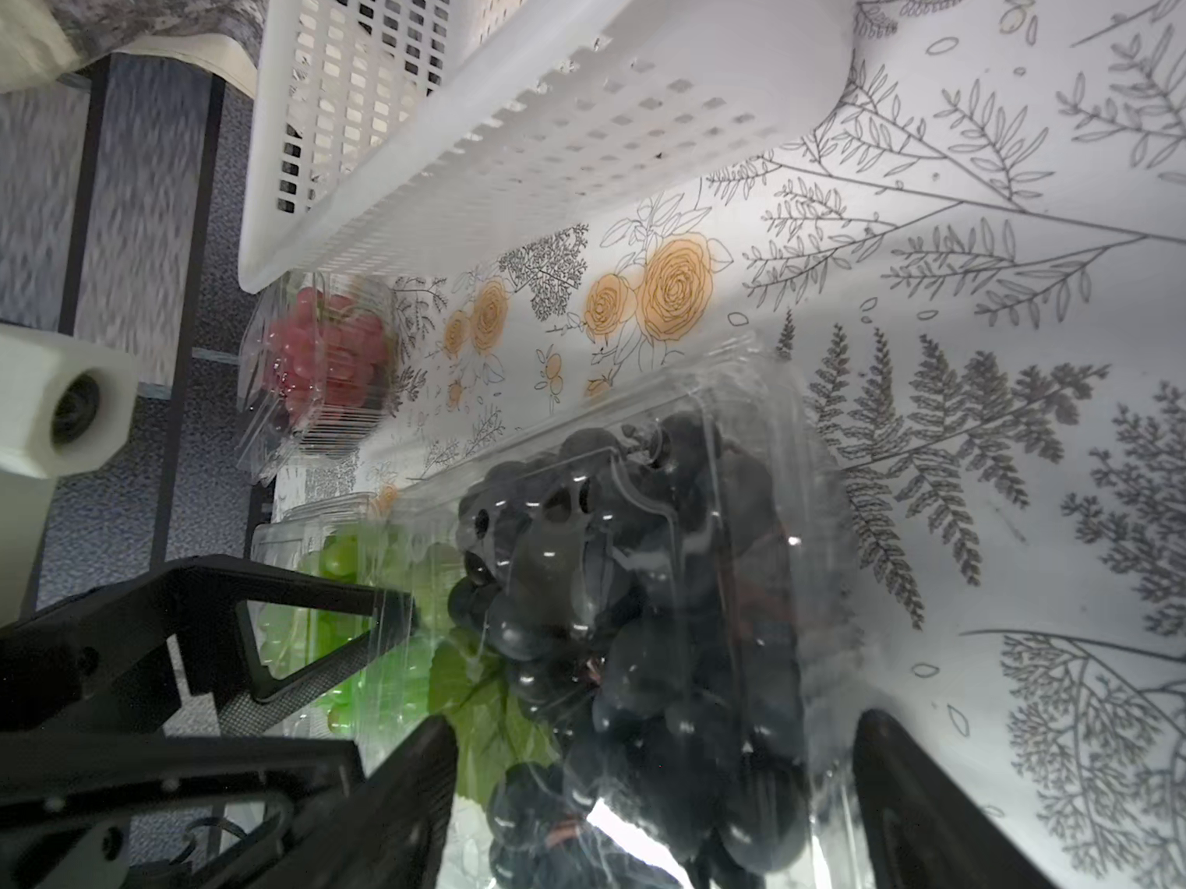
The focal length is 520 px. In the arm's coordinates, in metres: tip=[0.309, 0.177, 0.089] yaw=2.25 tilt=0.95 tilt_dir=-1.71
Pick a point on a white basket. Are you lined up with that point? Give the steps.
White basket: at (622, 81)
Where the gripper would land if lowered vertically: (833, 672)
Error right in the picture: about -0.010 m
Error up in the picture: about 0.137 m
Picture right, in the arm's axes = (cos(yaw), sin(yaw)) = (cos(2.25), sin(2.25)) = (-0.628, 0.778)
Picture up, in the arm's axes = (-sin(yaw), cos(yaw)) = (-0.778, -0.628)
Move = error right * picture right + error up * picture up = -0.010 * (-0.628, 0.778) + 0.137 * (-0.778, -0.628) = (-0.100, -0.094) m
New position = tip + move = (0.309, 0.177) + (-0.100, -0.094) = (0.209, 0.083) m
Length of the move = sqrt((-0.100)^2 + (-0.094)^2) = 0.137 m
Lined up (within 0.02 m)? 0.137 >= 0.02, so no
